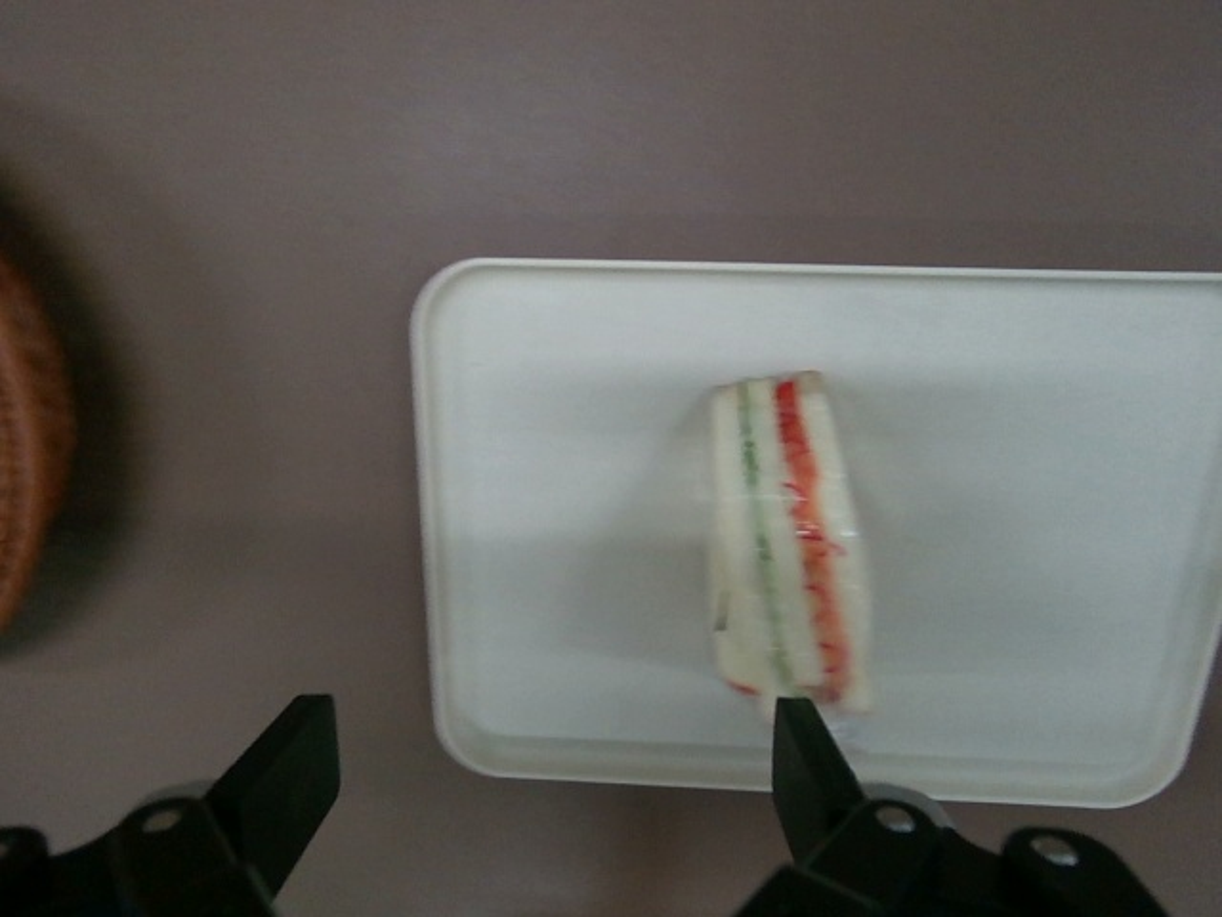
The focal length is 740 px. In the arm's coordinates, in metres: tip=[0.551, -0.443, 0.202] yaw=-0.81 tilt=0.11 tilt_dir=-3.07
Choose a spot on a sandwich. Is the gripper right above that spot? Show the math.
Sandwich: at (791, 543)
Where the gripper would land: (617, 474)
Offset right in the image ≈ 0.074 m
Offset up in the image ≈ -0.012 m
Image right, in the arm's axes = (cos(yaw), sin(yaw)) = (cos(-0.81), sin(-0.81)) = (0.689, -0.724)
Image up, in the arm's axes = (-sin(yaw), cos(yaw)) = (0.724, 0.689)
Move = offset right × image right + offset up × image up = 0.074 × (0.689, -0.724) + (-0.012) × (0.724, 0.689) = (0.042, -0.062) m
Target = tip + move = (0.551, -0.443) + (0.042, -0.062) = (0.593, -0.505) m
Length of the move = √(0.042² + (-0.062)²) = 0.075 m
Lined up (within 0.02 m)? 0.075 ≥ 0.02, so no
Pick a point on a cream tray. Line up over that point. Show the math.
Cream tray: at (573, 572)
Where the gripper would land: (617, 474)
Offset right in the image ≈ -0.022 m
Offset up in the image ≈ -0.051 m
Image right, in the arm's axes = (cos(yaw), sin(yaw)) = (cos(-0.81), sin(-0.81)) = (0.689, -0.724)
Image up, in the arm's axes = (-sin(yaw), cos(yaw)) = (0.724, 0.689)
Move = offset right × image right + offset up × image up = -0.022 × (0.689, -0.724) + (-0.051) × (0.724, 0.689) = (-0.052, -0.019) m
Target = tip + move = (0.551, -0.443) + (-0.052, -0.019) = (0.499, -0.462) m
Length of the move = √((-0.052)² + (-0.019)²) = 0.055 m
Lined up already (within 0.02 m)? 0.055 ≥ 0.02, so no
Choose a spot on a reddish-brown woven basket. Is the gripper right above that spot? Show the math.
Reddish-brown woven basket: at (31, 459)
Where the gripper would land: (617, 474)
Offset right in the image ≈ -0.239 m
Offset up in the image ≈ 0.022 m
Image right, in the arm's axes = (cos(yaw), sin(yaw)) = (cos(-0.81), sin(-0.81)) = (0.689, -0.724)
Image up, in the arm's axes = (-sin(yaw), cos(yaw)) = (0.724, 0.689)
Move = offset right × image right + offset up × image up = -0.239 × (0.689, -0.724) + 0.022 × (0.724, 0.689) = (-0.149, 0.188) m
Target = tip + move = (0.551, -0.443) + (-0.149, 0.188) = (0.402, -0.255) m
Length of the move = √((-0.149)² + 0.188²) = 0.240 m
Lined up (within 0.02 m)? 0.240 ≥ 0.02, so no
